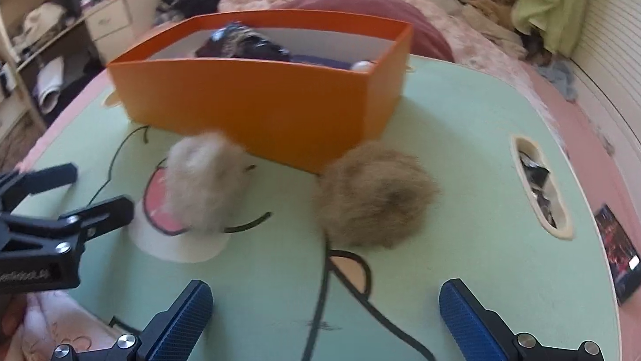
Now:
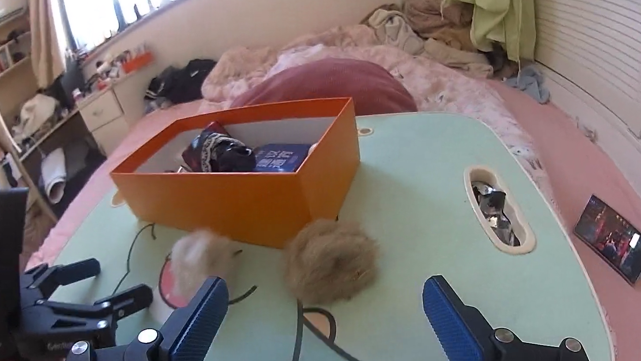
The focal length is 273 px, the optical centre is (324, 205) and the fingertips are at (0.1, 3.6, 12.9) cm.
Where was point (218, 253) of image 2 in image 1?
[229, 163]
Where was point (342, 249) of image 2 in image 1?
[404, 183]
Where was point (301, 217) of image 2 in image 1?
[350, 134]
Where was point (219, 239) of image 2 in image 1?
[232, 147]
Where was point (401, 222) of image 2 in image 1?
[448, 170]
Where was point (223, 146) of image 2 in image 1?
[252, 42]
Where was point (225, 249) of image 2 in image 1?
[237, 161]
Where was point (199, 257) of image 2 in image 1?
[205, 164]
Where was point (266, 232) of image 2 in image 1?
[294, 148]
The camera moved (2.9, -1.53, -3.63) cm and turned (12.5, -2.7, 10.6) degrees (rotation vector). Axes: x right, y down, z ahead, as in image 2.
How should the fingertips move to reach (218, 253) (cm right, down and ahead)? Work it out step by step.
Match in image 1: (229, 163)
Lens distortion: too large to triangulate
Depth by eye ≈ 17.2 cm
Right of the camera ≈ -7.1 cm
Down from the camera ≈ 3.3 cm
Offset = (right, down, depth) - fingertips = (-7.1, 3.3, 17.2) - (0.1, 3.6, 12.9) = (-7.2, -0.3, 4.3) cm
If I closed now, would that point be between the fingertips? no
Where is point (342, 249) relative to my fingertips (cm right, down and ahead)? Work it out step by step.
Match in image 1: (404, 183)
Lens distortion: small
Corrected for the turn = (404, 183) rotated by (-12.5, 2.7, -10.6) degrees = (418, 227)
Parallax in x = 418 - 342 = 76 px
Pixels from centre = 418 - 324 = 94 px
Depth = (focal length * move right - pixels from centre * move ahead) / parallax = (273 * 2.9 - 94 * (-3.63)) / 76 = (791.7 - (-341.22)) / 76 = 1132.92 / 76 = 14.9 cm
Right of the camera = (x - centre x) * depth / focal length = (342 - 324) * 14.9 / 273 = 1.0 cm
Down from the camera = (y - centre y) * depth / focal length = (249 - 205) * 14.9 / 273 = 2.4 cm
Offset = (right, down, depth) - fingertips = (1.0, 2.4, 14.9) - (0.1, 3.6, 12.9) = (0.9, -1.2, 2.0) cm
If I closed now, would that point be between the fingertips? no
